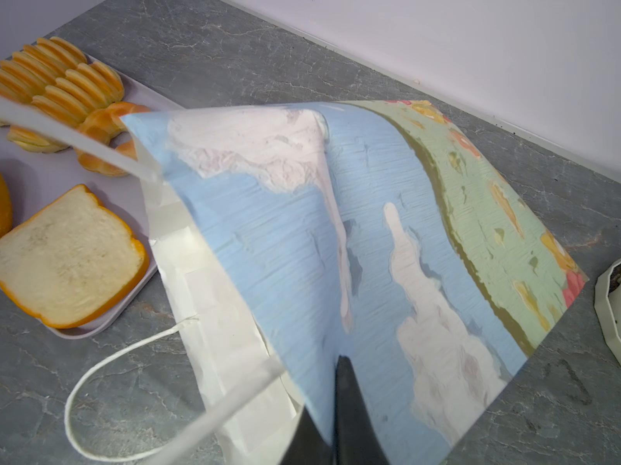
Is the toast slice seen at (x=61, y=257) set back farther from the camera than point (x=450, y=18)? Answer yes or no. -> No.
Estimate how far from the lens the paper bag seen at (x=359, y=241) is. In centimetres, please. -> 12.2 centimetres.
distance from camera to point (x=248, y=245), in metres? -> 0.092 metres.
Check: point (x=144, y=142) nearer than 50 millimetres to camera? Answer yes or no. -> No.
